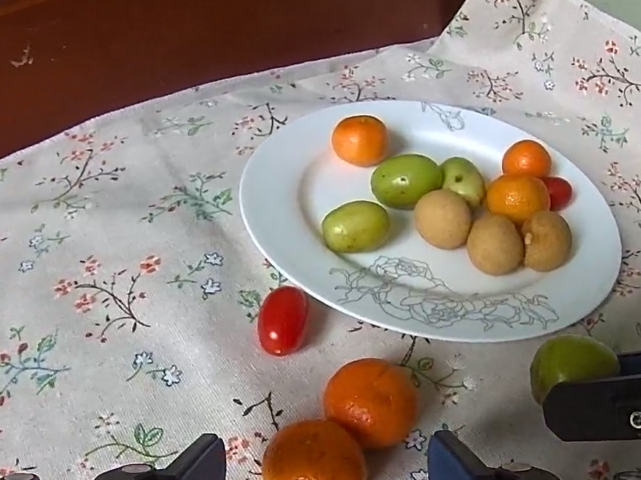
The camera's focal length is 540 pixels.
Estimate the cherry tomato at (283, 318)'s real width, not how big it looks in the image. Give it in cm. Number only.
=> 1.9
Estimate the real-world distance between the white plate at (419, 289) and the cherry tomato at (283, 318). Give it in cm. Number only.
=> 6.5
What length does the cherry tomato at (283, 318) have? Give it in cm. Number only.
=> 2.9
